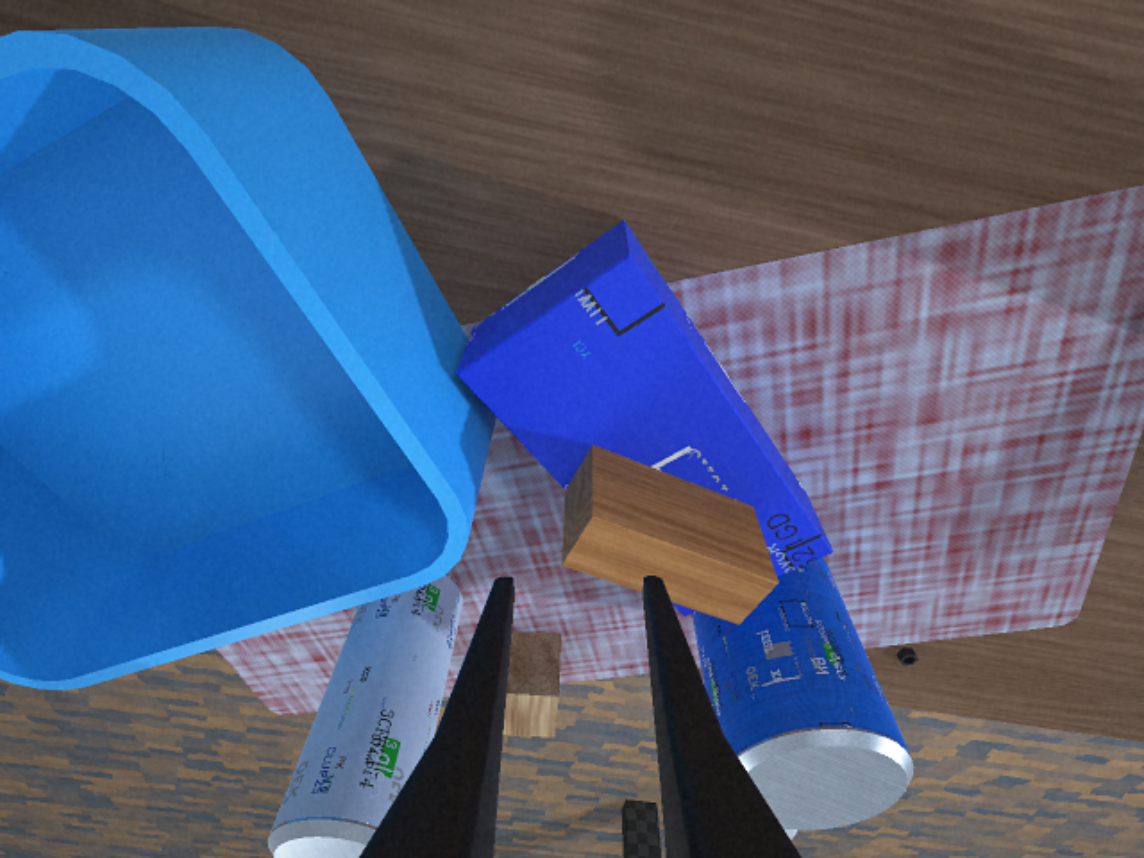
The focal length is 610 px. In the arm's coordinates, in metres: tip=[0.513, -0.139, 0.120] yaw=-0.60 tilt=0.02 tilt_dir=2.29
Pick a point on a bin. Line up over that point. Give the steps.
Bin: pixel (202, 363)
Going straight down, the gripper lands at: (583, 310)
Gap right in the picture ≈ -0.163 m
Gap up in the picture ≈ -0.041 m
Picture right, in the arm's axes = (cos(yaw), sin(yaw)) = (cos(-0.60), sin(-0.60)) = (0.825, -0.565)
Picture up, in the arm's axes = (-sin(yaw), cos(yaw)) = (0.565, 0.825)
Move = gap right × picture right + gap up × picture up = -0.163 × (0.825, -0.565) + (-0.041) × (0.565, 0.825) = (-0.158, 0.058) m
Goal = tip + move = (0.513, -0.139) + (-0.158, 0.058) = (0.355, -0.081) m
Length of the move = √((-0.158)² + 0.058²) = 0.168 m
Lined up before moving (within 0.02 m)? 0.168 ≥ 0.02, so no
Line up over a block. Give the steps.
Block: pixel (665, 537)
Going straight down, the gripper lands at: (583, 310)
Gap right in the picture ≈ 0.029 m
Gap up in the picture ≈ -0.067 m
Picture right, in the arm's axes = (cos(yaw), sin(yaw)) = (cos(-0.60), sin(-0.60)) = (0.825, -0.565)
Picture up, in the arm's axes = (-sin(yaw), cos(yaw)) = (0.565, 0.825)
Move = gap right × picture right + gap up × picture up = 0.029 × (0.825, -0.565) + (-0.067) × (0.565, 0.825) = (-0.014, -0.072) m
Goal = tip + move = (0.513, -0.139) + (-0.014, -0.072) = (0.499, -0.211) m
Length of the move = √((-0.014)² + (-0.072)²) = 0.073 m
Lined up before moving (within 0.02 m)? 0.073 ≥ 0.02, so no
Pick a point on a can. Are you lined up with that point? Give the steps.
Can: pixel (805, 705)
Going straight down, the gripper lands at: (583, 310)
Gap right in the picture ≈ 0.086 m
Gap up in the picture ≈ -0.136 m
Picture right, in the arm's axes = (cos(yaw), sin(yaw)) = (cos(-0.60), sin(-0.60)) = (0.825, -0.565)
Picture up, in the arm's axes = (-sin(yaw), cos(yaw)) = (0.565, 0.825)
Move = gap right × picture right + gap up × picture up = 0.086 × (0.825, -0.565) + (-0.136) × (0.565, 0.825) = (-0.006, -0.161) m
Goal = tip + move = (0.513, -0.139) + (-0.006, -0.161) = (0.507, -0.300) m
Length of the move = √((-0.006)² + (-0.161)²) = 0.161 m
Lined up (within 0.02 m)? 0.161 ≥ 0.02, so no
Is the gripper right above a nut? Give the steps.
Nut: pixel (907, 656)
Going straight down, the gripper lands at: (583, 310)
Gap right in the picture ≈ 0.191 m
Gap up in the picture ≈ -0.231 m
Picture right, in the arm's axes = (cos(yaw), sin(yaw)) = (cos(-0.60), sin(-0.60)) = (0.825, -0.565)
Picture up, in the arm's axes = (-sin(yaw), cos(yaw)) = (0.565, 0.825)
Move = gap right × picture right + gap up × picture up = 0.191 × (0.825, -0.565) + (-0.231) × (0.565, 0.825) = (0.027, -0.298) m
Goal = tip + move = (0.513, -0.139) + (0.027, -0.298) = (0.540, -0.437) m
Length of the move = √(0.027² + (-0.298)²) = 0.299 m
Lined up (within 0.02 m)? 0.299 ≥ 0.02, so no
